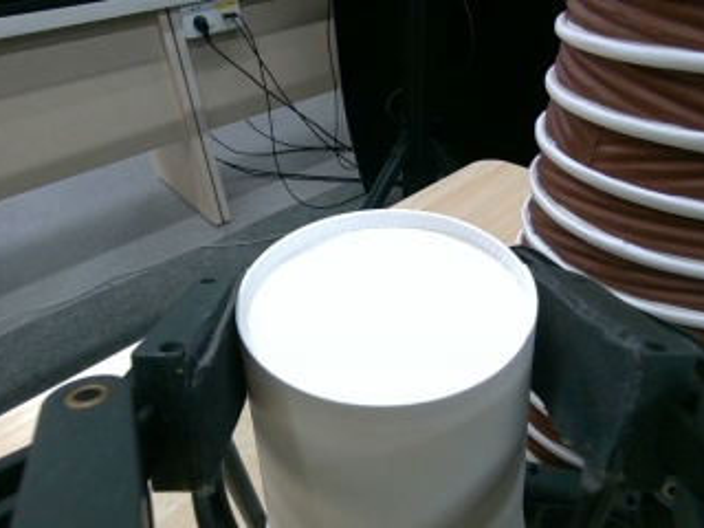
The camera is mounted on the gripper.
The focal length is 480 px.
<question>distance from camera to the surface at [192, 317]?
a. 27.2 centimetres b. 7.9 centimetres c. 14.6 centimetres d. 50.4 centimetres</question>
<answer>b</answer>
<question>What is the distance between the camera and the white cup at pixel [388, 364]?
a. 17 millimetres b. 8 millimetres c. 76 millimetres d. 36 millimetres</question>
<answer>c</answer>
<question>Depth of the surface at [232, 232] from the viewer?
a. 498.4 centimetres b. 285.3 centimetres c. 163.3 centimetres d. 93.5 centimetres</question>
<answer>c</answer>
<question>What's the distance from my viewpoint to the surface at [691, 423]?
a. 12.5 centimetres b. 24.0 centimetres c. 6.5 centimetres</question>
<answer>c</answer>
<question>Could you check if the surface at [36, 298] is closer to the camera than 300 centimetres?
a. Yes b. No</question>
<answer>a</answer>
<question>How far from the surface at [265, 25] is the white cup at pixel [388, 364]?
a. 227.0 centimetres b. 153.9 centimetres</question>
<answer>b</answer>
